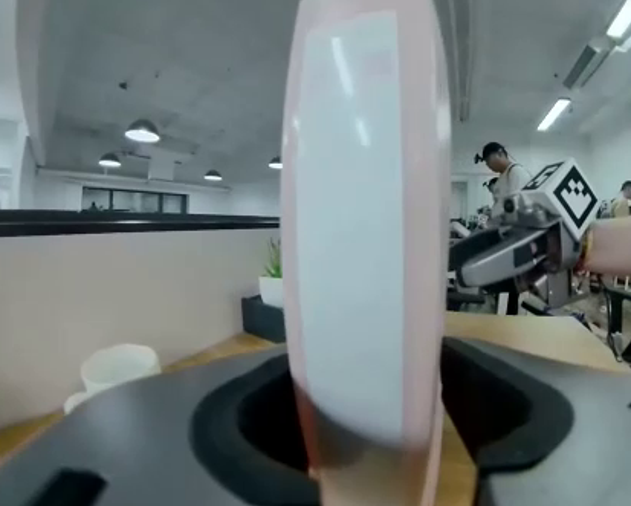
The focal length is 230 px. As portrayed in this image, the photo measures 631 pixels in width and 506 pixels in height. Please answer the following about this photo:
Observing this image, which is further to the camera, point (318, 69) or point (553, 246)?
point (553, 246)

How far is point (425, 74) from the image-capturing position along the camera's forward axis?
49 millimetres

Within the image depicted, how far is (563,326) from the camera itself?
0.353 meters

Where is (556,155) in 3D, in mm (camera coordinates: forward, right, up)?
(2914, 5099, 2068)

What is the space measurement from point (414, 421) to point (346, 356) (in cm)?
3.3

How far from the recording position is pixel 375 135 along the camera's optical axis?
0.056 metres

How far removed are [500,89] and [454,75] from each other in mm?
1003

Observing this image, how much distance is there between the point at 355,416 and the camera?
0.068 metres

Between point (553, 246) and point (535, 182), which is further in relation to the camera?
point (535, 182)

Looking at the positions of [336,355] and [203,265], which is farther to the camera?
[203,265]

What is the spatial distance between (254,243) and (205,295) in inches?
6.30

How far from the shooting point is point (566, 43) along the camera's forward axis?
1.031 m

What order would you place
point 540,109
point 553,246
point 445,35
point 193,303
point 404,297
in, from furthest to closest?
1. point 540,109
2. point 445,35
3. point 193,303
4. point 553,246
5. point 404,297

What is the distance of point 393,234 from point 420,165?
2.0cm

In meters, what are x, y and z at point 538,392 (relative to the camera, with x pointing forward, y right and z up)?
(0.037, 0.053, -0.039)

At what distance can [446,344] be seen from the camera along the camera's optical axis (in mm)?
80

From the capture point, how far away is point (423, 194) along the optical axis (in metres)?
0.054

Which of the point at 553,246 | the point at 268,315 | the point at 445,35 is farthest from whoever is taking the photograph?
the point at 445,35

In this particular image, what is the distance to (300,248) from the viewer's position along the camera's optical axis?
68 millimetres

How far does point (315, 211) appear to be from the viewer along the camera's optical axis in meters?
0.065

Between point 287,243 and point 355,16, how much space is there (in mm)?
79

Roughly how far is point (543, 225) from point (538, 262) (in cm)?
3.8

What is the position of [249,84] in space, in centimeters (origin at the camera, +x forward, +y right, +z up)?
(360.3, -134.4, 292.4)
